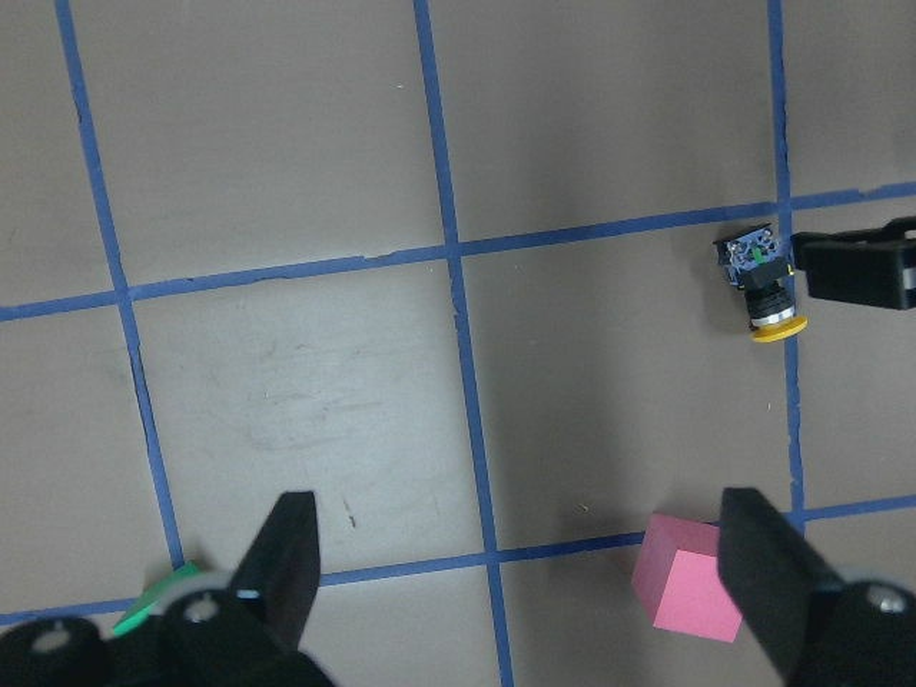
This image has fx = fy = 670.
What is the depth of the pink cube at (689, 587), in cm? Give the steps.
True span ~ 7.8 cm
Endpoints: (680, 632), (702, 524)
Span in pixels = sqrt((702 - 680)**2 + (632 - 524)**2) = 110 px
Depth = focal length * true span / span in pixels = 670 * 7.8 / 110 = 47.5 cm
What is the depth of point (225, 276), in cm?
47.3
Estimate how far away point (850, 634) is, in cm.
9.1
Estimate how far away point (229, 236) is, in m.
0.469
